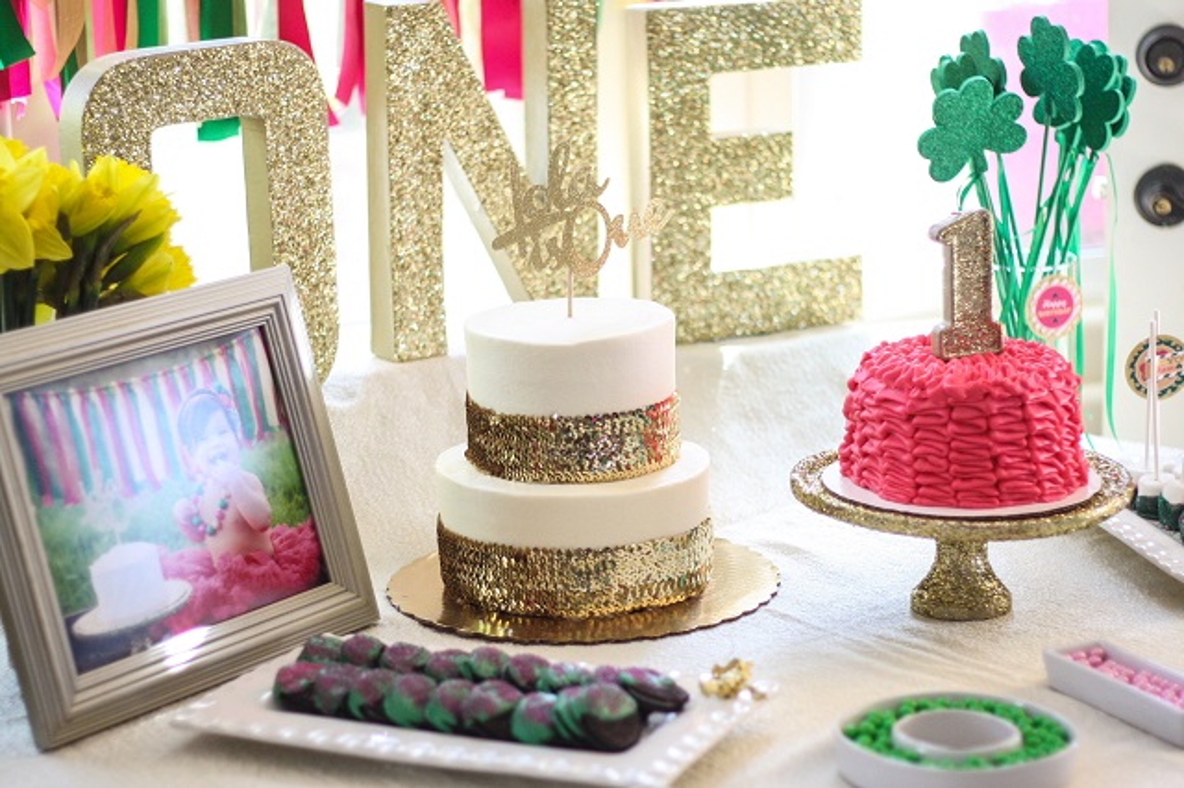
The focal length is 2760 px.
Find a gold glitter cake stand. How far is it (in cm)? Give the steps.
Pixel: (964, 537)
Endpoints: (794, 492), (1112, 515)
Apparent size = sqrt((1112 - 794)**2 + (515 - 492)**2) = 319 px
Actual size ~ 23.3 cm
Distance = focal length * actual size / apparent size = 2760 * 23.3 / 319 = 201.6 cm
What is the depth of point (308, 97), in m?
2.20
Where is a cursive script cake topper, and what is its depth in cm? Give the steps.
Pixel: (561, 219)
Endpoints: (515, 217), (665, 224)
Apparent size = sqrt((665 - 515)**2 + (224 - 217)**2) = 150 px
Actual size ~ 11.4 cm
Distance = focal length * actual size / apparent size = 2760 * 11.4 / 150 = 209.8 cm
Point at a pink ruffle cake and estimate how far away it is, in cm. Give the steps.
Pixel: (964, 426)
Endpoints: (848, 420), (1081, 430)
Apparent size = sqrt((1081 - 848)**2 + (430 - 420)**2) = 233 px
Actual size ~ 16.4 cm
Distance = focal length * actual size / apparent size = 2760 * 16.4 / 233 = 194.3 cm
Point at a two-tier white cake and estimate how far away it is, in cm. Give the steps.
Pixel: (574, 465)
Endpoints: (574, 616), (578, 302)
Apparent size = sqrt((578 - 574)**2 + (616 - 302)**2) = 314 px
Actual size ~ 23.0 cm
Distance = focal length * actual size / apparent size = 2760 * 23.0 / 314 = 202.2 cm
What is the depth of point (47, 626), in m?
1.82
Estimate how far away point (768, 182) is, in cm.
248.0
